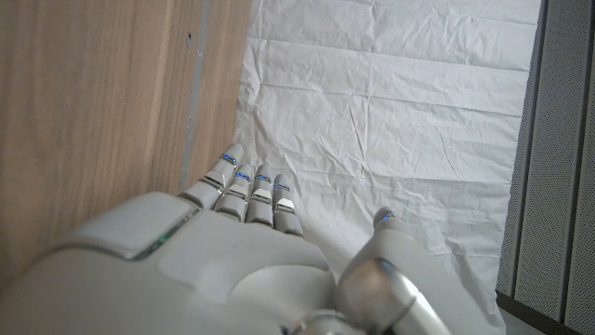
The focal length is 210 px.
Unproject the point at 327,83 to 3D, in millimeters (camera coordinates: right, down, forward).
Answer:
(92, -222, 554)

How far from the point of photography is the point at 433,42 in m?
0.576

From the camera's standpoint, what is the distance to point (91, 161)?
0.443ft

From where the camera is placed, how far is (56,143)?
0.112m

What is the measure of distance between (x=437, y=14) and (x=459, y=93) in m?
0.212

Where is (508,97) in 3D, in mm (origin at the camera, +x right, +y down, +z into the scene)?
(625, -203, 600)

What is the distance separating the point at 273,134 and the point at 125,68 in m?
0.385

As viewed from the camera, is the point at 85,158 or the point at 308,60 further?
the point at 308,60

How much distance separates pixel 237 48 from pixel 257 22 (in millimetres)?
132

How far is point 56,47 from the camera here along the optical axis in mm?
106

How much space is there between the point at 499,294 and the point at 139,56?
1864 mm

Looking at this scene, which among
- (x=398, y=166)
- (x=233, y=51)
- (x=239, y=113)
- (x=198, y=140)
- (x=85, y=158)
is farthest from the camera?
(x=398, y=166)

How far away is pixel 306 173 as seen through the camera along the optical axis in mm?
535

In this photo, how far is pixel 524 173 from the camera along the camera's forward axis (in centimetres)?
117.3

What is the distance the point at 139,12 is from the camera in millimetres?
159

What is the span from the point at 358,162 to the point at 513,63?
0.538 metres

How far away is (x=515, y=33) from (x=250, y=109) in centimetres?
78.6

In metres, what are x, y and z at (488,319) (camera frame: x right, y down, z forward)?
(0.574, 0.400, 0.606)

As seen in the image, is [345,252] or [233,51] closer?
[233,51]

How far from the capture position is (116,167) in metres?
0.158

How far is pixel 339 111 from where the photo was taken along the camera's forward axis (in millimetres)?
556

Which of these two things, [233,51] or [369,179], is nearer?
[233,51]

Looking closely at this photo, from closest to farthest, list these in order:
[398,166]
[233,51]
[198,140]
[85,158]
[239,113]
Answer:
[85,158]
[198,140]
[233,51]
[239,113]
[398,166]
